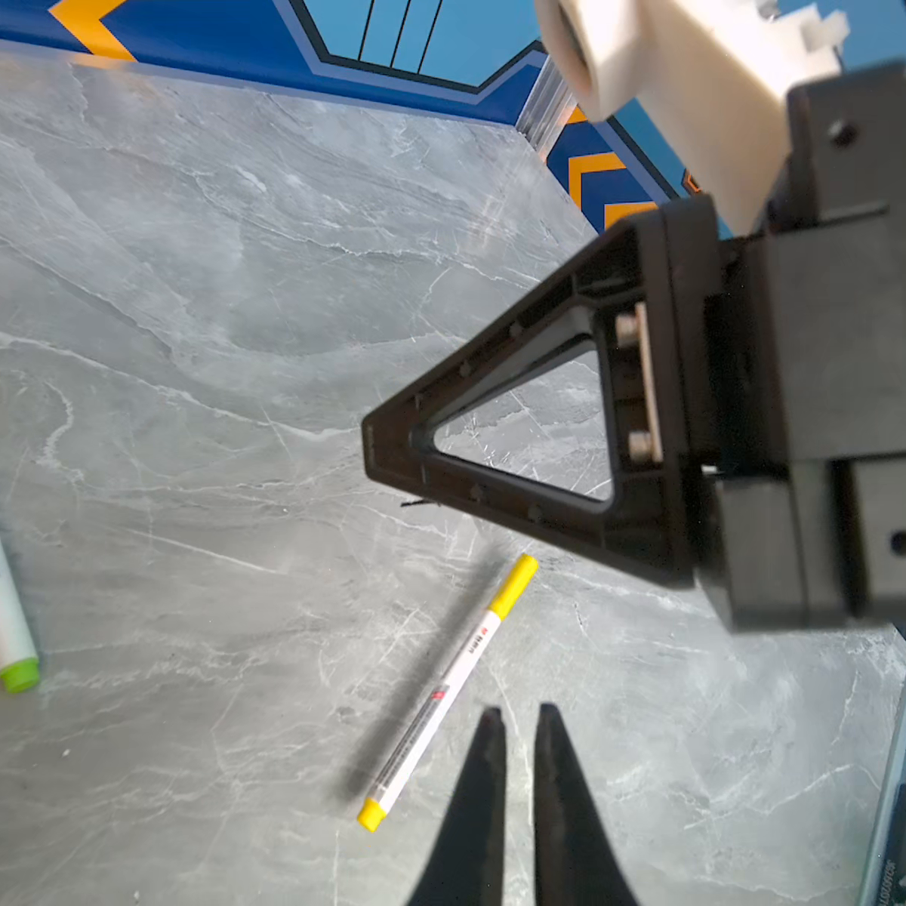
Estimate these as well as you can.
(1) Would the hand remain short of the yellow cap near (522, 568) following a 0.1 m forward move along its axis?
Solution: Yes
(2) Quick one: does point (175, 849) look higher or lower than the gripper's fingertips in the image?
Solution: Lower
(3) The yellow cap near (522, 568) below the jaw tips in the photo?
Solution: No
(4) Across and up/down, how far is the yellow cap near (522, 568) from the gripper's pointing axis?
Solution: 0.001 m to the left, then 0.107 m down
